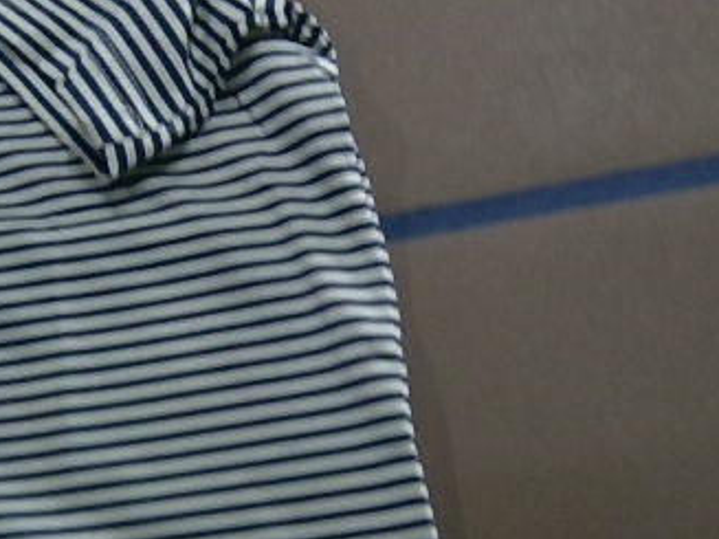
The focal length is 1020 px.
- Camera-to-pixel [348, 16] range (millimetres)? No need to be exact. Number only.
= 342
- Taking depth into account, what's the distance between pixel [482, 214] and pixel [599, 36] (millimetres)? No need to be exact. Number only.
= 68
- Depth of pixel [128, 425] from the viewer (millimetres)? No need to be exact. Number only.
= 301
- How far is pixel [599, 36] from where the picture was taken (millimetres)? No need to be exact. Number only.
= 329
- How far back from the lens is pixel [482, 214] (millimetres)? No need to be exact. Number only.
= 315
- Depth estimate for pixel [322, 238], please. Answer in millimetres. No need to be exact. Number only.
= 308
- Less than 200 mm between the lens and pixel [654, 348]?
= no
